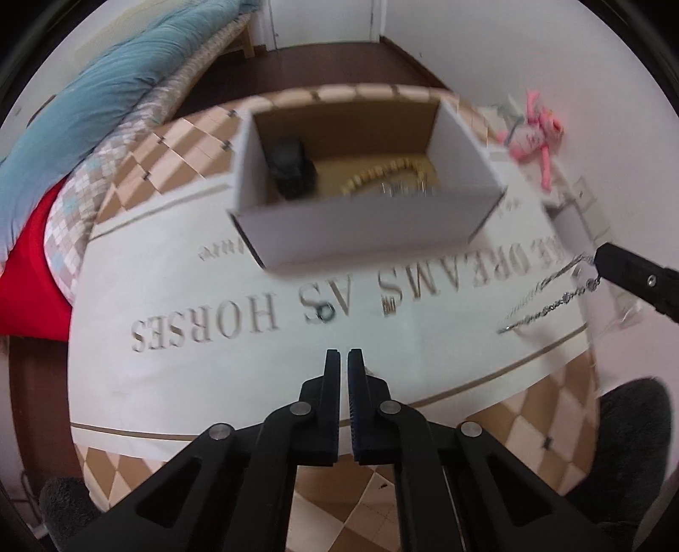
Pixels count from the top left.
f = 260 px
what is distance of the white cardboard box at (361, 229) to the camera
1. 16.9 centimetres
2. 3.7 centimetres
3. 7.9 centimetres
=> 1.
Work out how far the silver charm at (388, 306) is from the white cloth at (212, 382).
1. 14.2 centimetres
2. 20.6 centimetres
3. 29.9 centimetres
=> 1.
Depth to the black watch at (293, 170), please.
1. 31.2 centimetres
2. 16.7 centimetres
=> 2.
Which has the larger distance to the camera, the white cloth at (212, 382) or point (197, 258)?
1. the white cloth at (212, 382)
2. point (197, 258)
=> 2.
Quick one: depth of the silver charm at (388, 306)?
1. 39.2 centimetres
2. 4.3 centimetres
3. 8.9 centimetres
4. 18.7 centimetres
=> 4.
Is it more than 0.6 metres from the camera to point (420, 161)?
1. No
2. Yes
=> 1.
